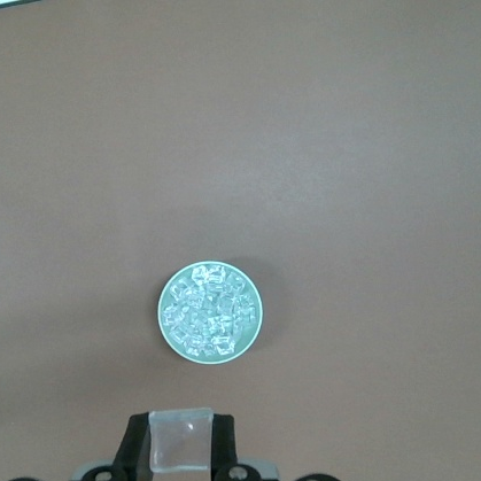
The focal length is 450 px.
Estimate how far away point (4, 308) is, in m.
0.628
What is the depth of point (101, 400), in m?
0.639
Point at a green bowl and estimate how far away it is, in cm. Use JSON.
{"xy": [249, 293], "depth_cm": 57.8}
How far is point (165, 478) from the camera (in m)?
0.648
